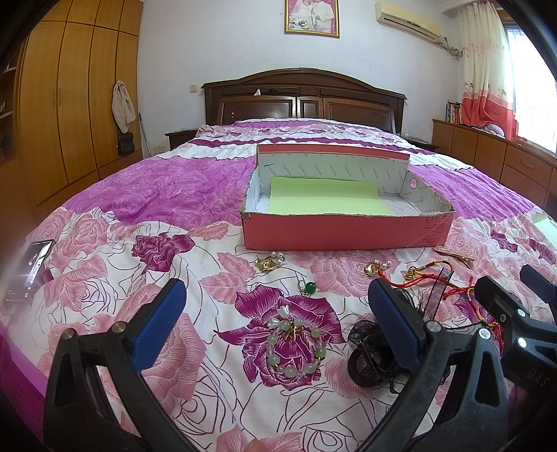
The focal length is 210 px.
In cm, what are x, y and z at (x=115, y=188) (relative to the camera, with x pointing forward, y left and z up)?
(38.0, 36.2, 7.5)

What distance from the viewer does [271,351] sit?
0.426 feet

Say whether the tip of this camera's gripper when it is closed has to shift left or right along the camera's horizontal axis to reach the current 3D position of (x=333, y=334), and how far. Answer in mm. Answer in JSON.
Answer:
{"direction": "right", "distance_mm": 44}

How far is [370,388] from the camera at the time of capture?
9.8 centimetres

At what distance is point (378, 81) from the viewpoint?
5.405ft

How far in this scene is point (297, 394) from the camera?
101 mm

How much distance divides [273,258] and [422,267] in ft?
0.552

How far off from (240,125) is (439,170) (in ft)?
4.370

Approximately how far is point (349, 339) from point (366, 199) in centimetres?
26.0

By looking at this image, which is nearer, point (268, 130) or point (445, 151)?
point (268, 130)

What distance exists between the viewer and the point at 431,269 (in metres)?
0.188

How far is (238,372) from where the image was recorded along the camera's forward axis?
0.112m

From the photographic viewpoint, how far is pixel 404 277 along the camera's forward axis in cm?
18.8

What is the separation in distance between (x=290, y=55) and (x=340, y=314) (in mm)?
2209

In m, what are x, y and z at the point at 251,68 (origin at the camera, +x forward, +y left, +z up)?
(1.673, 0.228, 1.489)

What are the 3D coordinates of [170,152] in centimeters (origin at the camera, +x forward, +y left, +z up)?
(76.1, 42.6, 28.2)

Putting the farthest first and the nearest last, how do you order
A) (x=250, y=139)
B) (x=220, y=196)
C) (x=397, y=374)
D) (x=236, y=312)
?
(x=250, y=139)
(x=220, y=196)
(x=236, y=312)
(x=397, y=374)

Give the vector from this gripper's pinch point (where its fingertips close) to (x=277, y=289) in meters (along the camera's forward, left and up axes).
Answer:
(0.050, -0.002, -0.025)

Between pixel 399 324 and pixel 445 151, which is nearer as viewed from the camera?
pixel 399 324

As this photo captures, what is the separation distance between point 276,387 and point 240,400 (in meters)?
0.025

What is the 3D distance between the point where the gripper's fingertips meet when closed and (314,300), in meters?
0.062

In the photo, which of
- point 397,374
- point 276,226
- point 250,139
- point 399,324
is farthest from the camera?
point 250,139

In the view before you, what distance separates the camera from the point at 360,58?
1.545m

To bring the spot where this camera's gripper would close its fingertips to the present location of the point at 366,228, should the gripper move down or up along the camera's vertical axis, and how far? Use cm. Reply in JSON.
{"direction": "up", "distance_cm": 2.8}

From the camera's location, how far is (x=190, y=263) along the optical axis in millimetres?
198

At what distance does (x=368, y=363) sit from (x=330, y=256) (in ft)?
0.414
